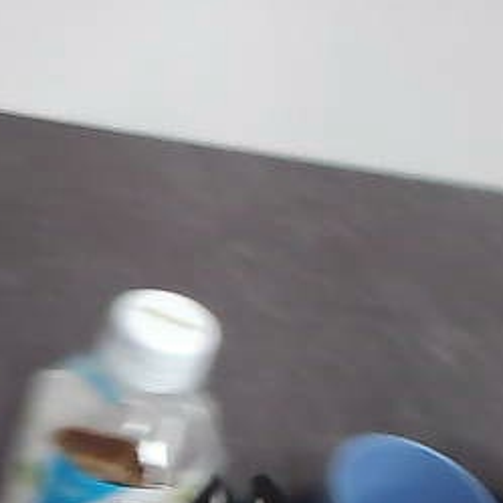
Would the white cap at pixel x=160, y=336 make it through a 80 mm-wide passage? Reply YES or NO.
YES
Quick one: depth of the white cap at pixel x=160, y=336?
Approximately 27 cm.
